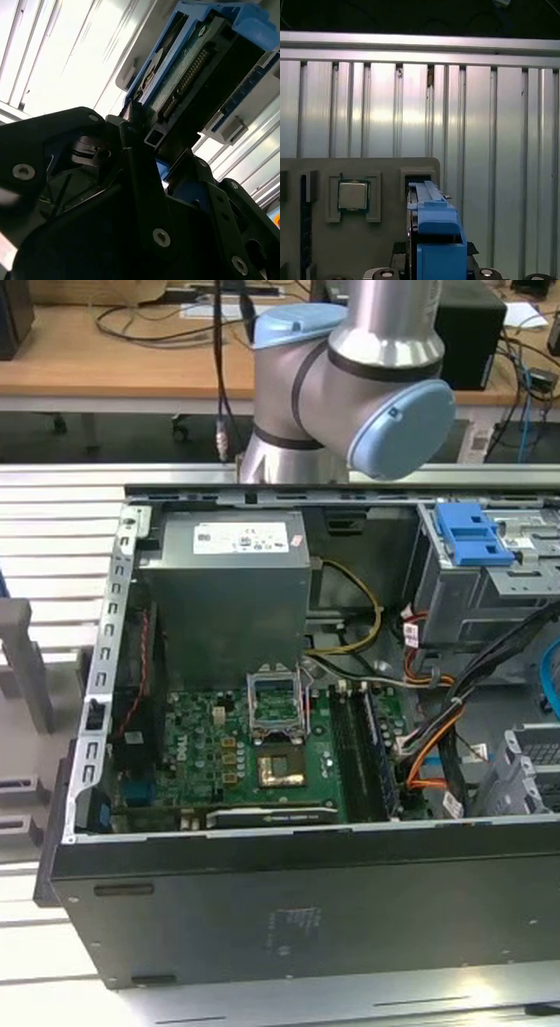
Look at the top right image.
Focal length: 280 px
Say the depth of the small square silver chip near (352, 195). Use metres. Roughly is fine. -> The camera is 0.33 metres from the small square silver chip near (352, 195).
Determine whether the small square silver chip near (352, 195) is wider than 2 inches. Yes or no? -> no
